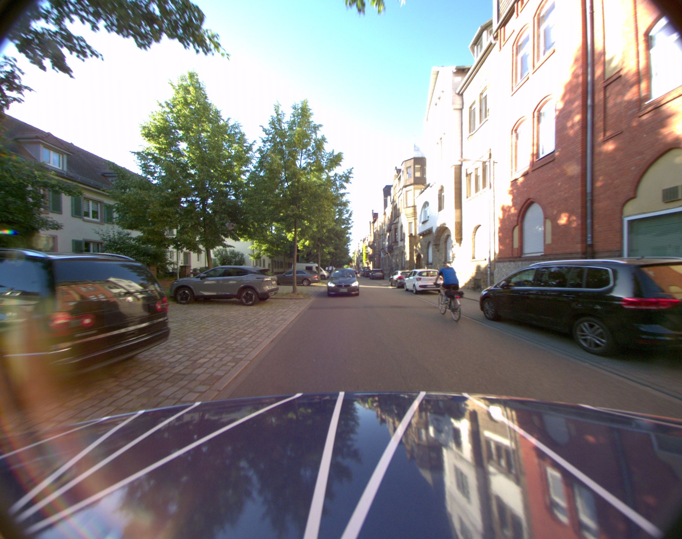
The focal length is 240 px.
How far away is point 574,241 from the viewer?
26.0 feet

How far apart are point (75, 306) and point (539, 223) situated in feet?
43.1

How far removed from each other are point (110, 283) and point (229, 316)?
17.4ft

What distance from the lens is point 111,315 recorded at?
9.91 ft

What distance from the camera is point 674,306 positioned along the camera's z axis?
3.54 meters

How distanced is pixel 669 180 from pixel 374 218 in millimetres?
59269

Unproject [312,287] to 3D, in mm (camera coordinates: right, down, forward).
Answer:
(-2549, 1350, 20735)

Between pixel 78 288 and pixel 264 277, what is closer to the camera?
pixel 78 288

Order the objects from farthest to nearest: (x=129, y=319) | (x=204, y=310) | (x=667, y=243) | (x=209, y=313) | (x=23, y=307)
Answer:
(x=667, y=243) → (x=204, y=310) → (x=209, y=313) → (x=129, y=319) → (x=23, y=307)

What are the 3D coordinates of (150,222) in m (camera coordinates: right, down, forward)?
(-10.49, -2.70, 13.08)

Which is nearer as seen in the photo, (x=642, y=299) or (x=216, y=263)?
(x=642, y=299)

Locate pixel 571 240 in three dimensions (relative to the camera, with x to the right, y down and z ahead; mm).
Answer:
(7669, -1054, 8004)

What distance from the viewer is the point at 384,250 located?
151 feet

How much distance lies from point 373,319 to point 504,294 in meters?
3.68

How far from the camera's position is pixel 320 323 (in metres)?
7.40

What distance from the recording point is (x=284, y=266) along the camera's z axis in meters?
53.2

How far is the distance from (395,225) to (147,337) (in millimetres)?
34808

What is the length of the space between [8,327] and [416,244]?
98.5 ft

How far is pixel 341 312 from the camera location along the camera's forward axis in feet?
30.0

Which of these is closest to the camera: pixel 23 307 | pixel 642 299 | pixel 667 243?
pixel 23 307

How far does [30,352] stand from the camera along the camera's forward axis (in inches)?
93.5

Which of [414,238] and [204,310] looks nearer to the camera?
[204,310]

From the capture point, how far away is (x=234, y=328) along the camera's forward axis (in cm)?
666
